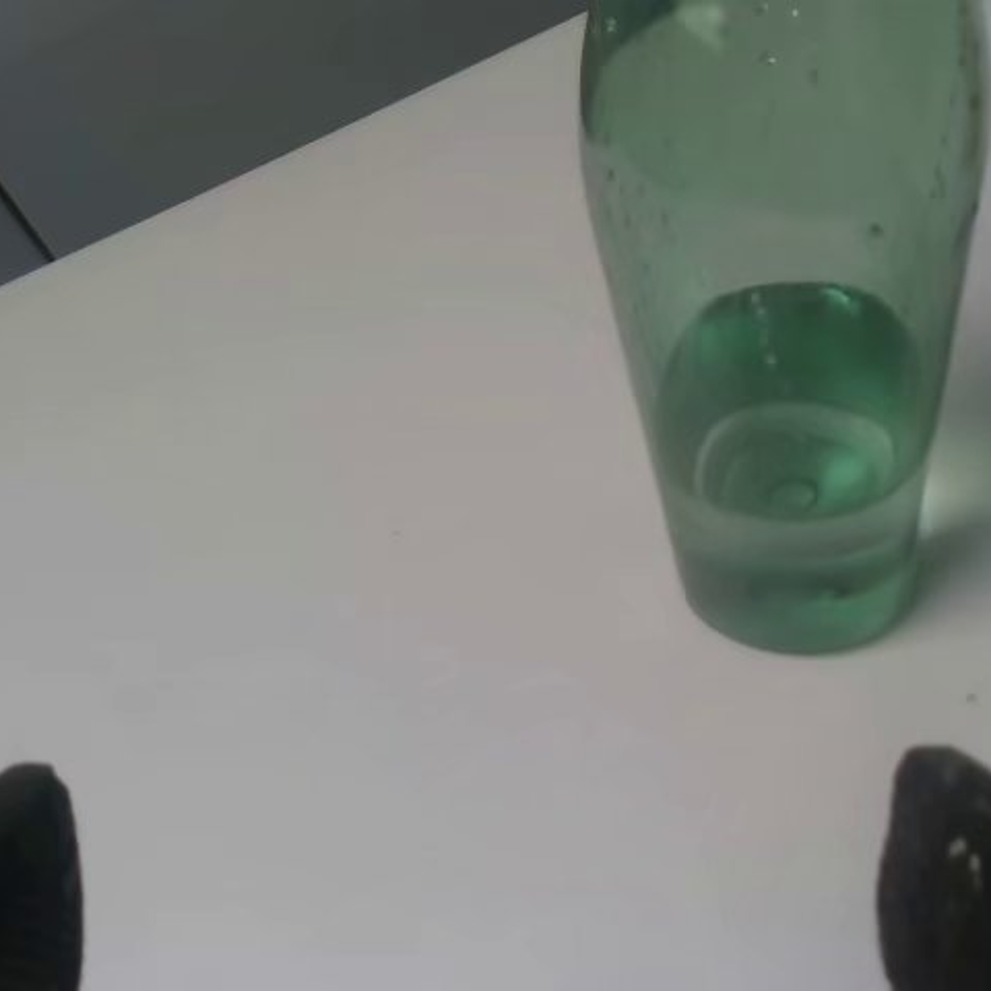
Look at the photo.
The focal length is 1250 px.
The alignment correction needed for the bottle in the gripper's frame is 4.9 cm to the right and 5.1 cm up.
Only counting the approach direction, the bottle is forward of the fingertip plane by 8.9 cm.
